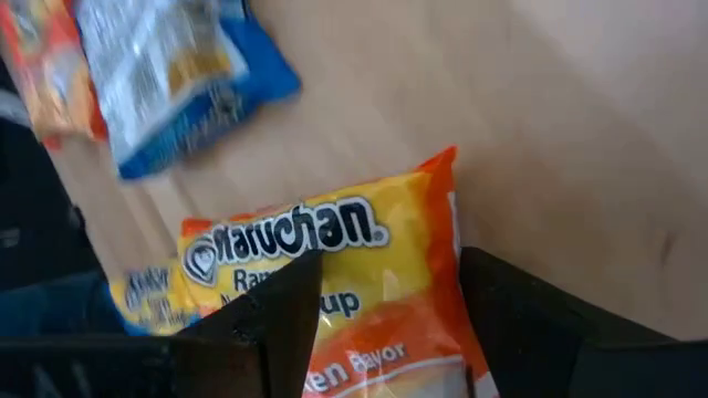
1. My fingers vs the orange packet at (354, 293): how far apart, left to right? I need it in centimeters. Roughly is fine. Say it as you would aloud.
left by one centimetre
